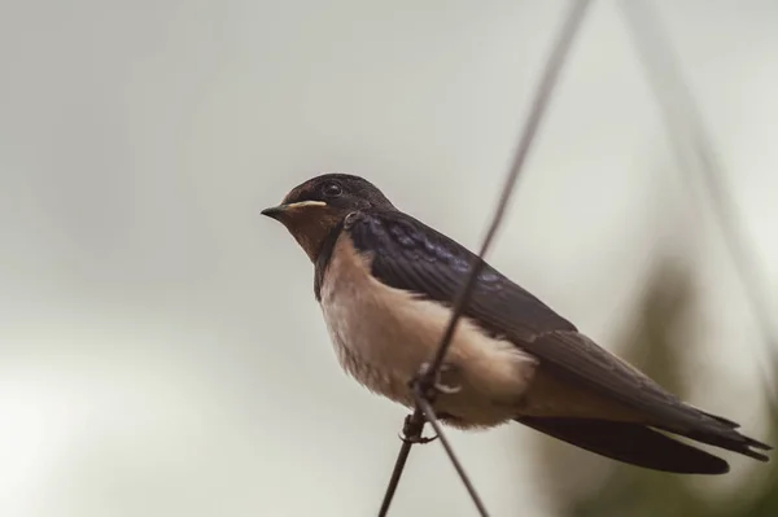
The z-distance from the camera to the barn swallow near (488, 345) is 34 cm.
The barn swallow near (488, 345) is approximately 4 cm in width.
